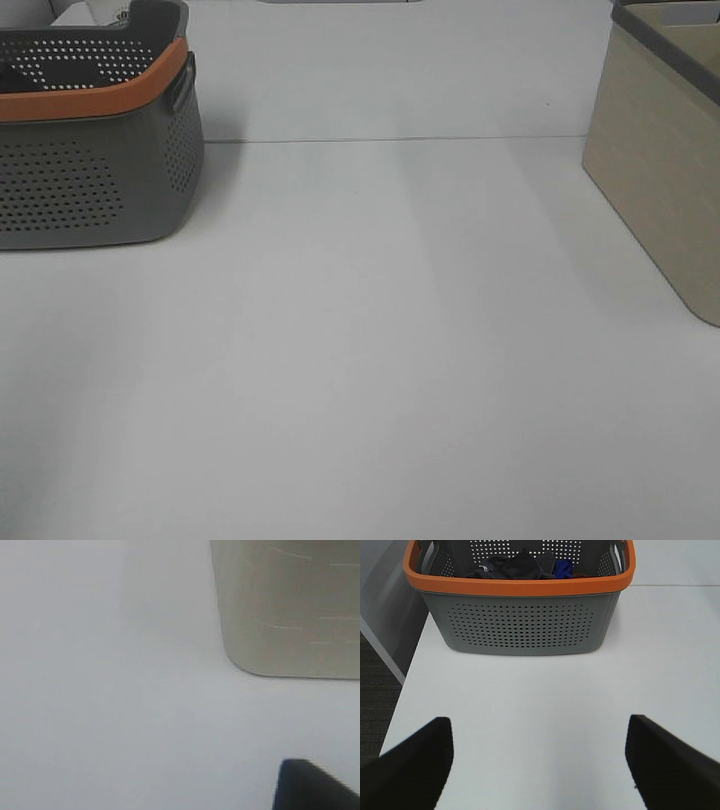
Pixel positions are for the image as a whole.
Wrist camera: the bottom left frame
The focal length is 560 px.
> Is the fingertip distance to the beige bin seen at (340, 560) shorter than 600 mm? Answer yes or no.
Yes
